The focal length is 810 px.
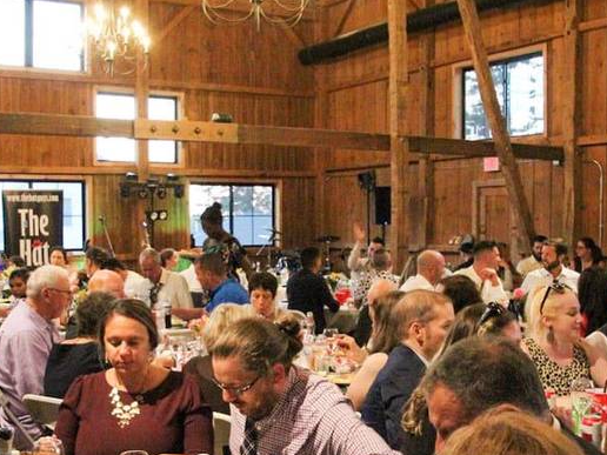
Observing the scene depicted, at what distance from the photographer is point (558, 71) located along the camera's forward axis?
13107mm

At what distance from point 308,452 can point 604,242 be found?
1067cm

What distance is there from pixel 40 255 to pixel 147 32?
16.2ft

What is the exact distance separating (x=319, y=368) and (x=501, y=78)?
10073 mm

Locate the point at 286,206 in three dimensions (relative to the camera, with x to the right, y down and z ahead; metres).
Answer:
(-0.38, -0.46, 17.98)

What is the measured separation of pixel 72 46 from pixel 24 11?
107 cm

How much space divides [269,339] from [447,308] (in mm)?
1168

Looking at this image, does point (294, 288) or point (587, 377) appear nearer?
point (587, 377)

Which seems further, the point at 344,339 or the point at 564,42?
the point at 564,42

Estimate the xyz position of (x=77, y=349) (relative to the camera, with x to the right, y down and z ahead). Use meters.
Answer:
(-1.18, 0.64, 4.20)

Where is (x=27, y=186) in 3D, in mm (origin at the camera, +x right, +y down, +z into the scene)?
(-5199, -774, 15220)

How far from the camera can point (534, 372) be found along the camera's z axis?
7.18 ft

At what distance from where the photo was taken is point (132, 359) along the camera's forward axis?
3158 mm

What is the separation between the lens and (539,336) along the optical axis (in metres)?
4.18

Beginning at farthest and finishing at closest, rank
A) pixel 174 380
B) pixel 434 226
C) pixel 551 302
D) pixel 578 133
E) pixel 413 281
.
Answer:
1. pixel 434 226
2. pixel 578 133
3. pixel 413 281
4. pixel 551 302
5. pixel 174 380

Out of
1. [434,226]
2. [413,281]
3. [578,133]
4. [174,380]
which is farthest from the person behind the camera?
[434,226]

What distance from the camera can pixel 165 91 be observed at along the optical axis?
16.6 metres

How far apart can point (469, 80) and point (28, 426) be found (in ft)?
40.3

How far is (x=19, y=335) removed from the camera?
4586mm

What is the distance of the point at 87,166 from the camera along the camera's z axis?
51.2 feet

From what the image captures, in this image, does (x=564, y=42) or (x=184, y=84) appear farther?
(x=184, y=84)

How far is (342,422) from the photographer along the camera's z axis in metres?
2.67

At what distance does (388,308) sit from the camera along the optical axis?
4032mm
